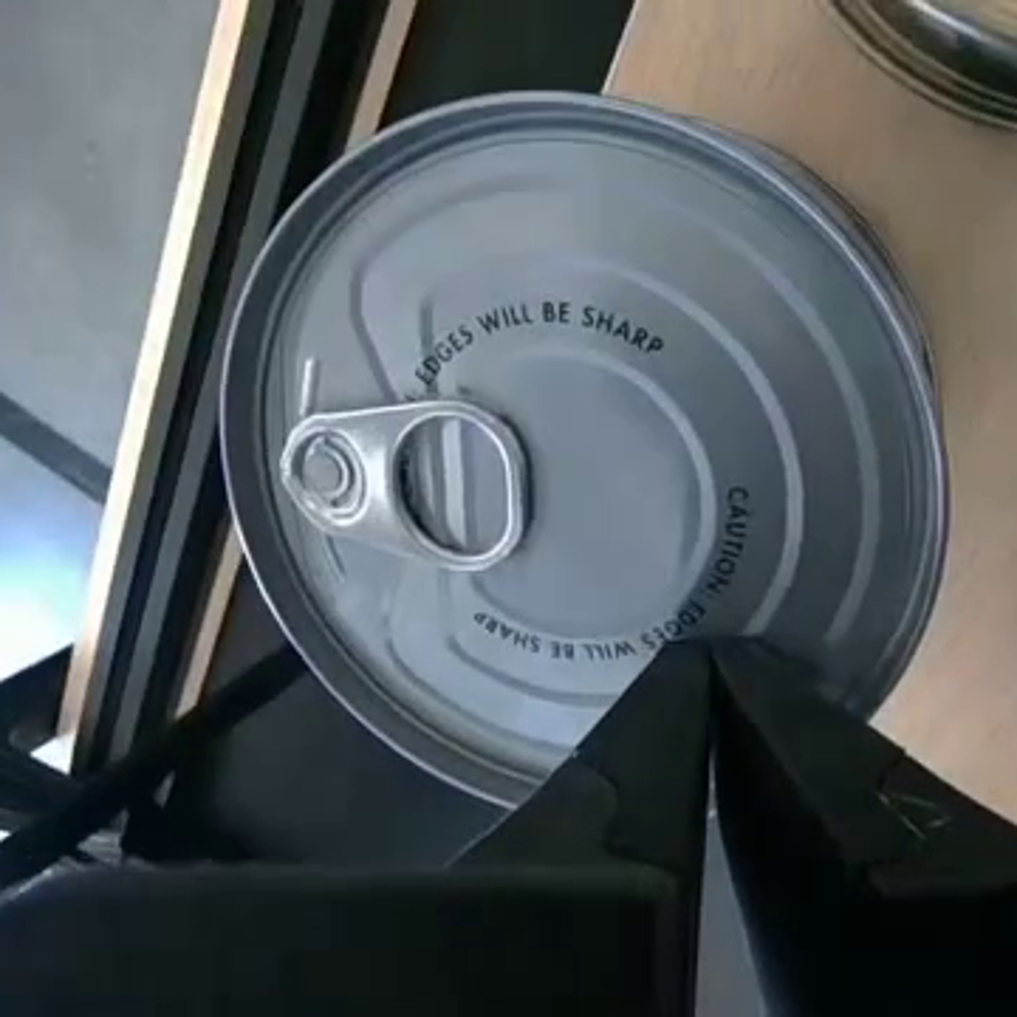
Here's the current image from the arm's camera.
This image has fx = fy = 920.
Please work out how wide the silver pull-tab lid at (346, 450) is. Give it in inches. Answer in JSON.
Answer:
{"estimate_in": 0.7}
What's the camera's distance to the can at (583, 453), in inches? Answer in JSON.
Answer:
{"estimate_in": 4.2}
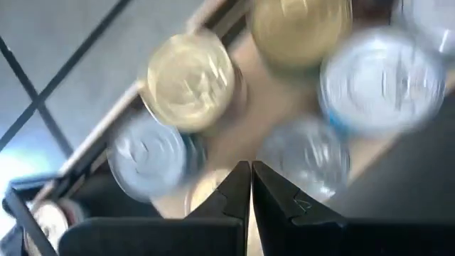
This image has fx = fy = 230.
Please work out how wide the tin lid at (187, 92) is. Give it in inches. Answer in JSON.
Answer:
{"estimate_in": 3.0}
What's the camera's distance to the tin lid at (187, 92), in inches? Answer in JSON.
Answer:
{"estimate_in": 7.4}
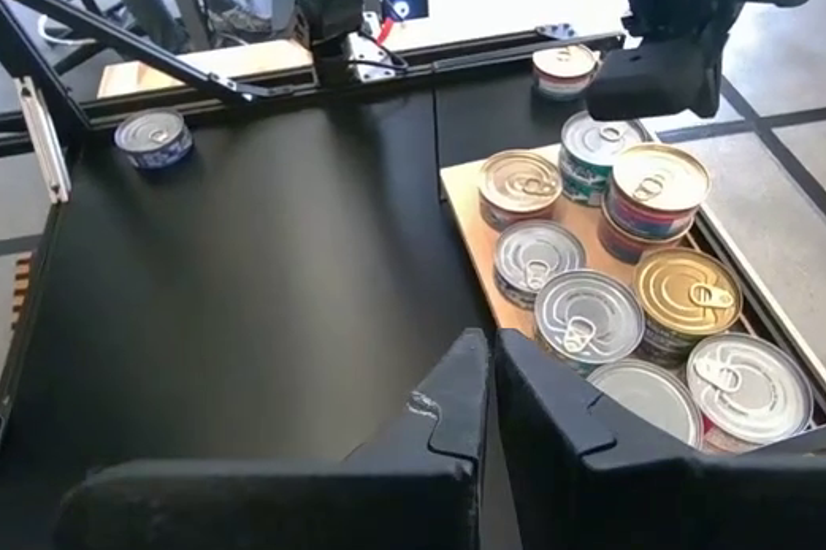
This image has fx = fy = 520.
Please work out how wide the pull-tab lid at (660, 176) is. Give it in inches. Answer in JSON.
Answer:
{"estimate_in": 3.3}
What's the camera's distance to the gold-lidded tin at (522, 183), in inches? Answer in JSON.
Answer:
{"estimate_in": 20.6}
